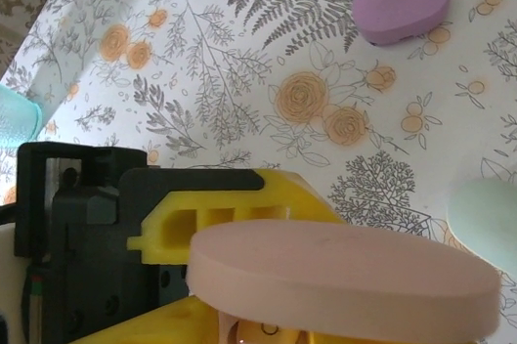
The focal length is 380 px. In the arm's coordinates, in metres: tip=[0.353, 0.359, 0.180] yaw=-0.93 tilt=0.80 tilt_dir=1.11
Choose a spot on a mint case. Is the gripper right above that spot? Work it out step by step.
Mint case: at (512, 229)
Spot straight below the gripper: (265, 309)
Offset right in the image ≈ 0.075 m
Offset up in the image ≈ 0.025 m
Image right, in the arm's axes = (cos(yaw), sin(yaw)) = (cos(-0.93), sin(-0.93)) = (0.598, -0.802)
Image up, in the arm's axes = (-sin(yaw), cos(yaw)) = (0.802, 0.598)
Move = offset right × image right + offset up × image up = 0.075 × (0.598, -0.802) + 0.025 × (0.802, 0.598) = (0.065, -0.045) m
Target = tip + move = (0.353, 0.359) + (0.065, -0.045) = (0.418, 0.314) m
Length of the move = √(0.065² + (-0.045)²) = 0.079 m
Lined up (within 0.02 m)? 0.079 ≥ 0.02, so no
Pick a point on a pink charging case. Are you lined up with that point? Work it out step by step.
Pink charging case: at (343, 283)
Spot straight below the gripper: (265, 309)
Offset right in the image ≈ 0.028 m
Offset up in the image ≈ 0.008 m
Image right, in the arm's axes = (cos(yaw), sin(yaw)) = (cos(-0.93), sin(-0.93)) = (0.598, -0.802)
Image up, in the arm's axes = (-sin(yaw), cos(yaw)) = (0.802, 0.598)
Move = offset right × image right + offset up × image up = 0.028 × (0.598, -0.802) + 0.008 × (0.802, 0.598) = (0.023, -0.018) m
Target = tip + move = (0.353, 0.359) + (0.023, -0.018) = (0.376, 0.341) m
Length of the move = √(0.023² + (-0.018)²) = 0.029 m
Lined up (within 0.02 m)? 0.029 ≥ 0.02, so no
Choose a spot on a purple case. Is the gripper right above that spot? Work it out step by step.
Purple case: at (402, 2)
Spot straight below the gripper: (265, 309)
Offset right in the image ≈ 0.039 m
Offset up in the image ≈ 0.168 m
Image right, in the arm's axes = (cos(yaw), sin(yaw)) = (cos(-0.93), sin(-0.93)) = (0.598, -0.802)
Image up, in the arm's axes = (-sin(yaw), cos(yaw)) = (0.802, 0.598)
Move = offset right × image right + offset up × image up = 0.039 × (0.598, -0.802) + 0.168 × (0.802, 0.598) = (0.158, 0.069) m
Target = tip + move = (0.353, 0.359) + (0.158, 0.069) = (0.511, 0.428) m
Length of the move = √(0.158² + 0.069²) = 0.172 m
Lined up (within 0.02 m)? 0.172 ≥ 0.02, so no
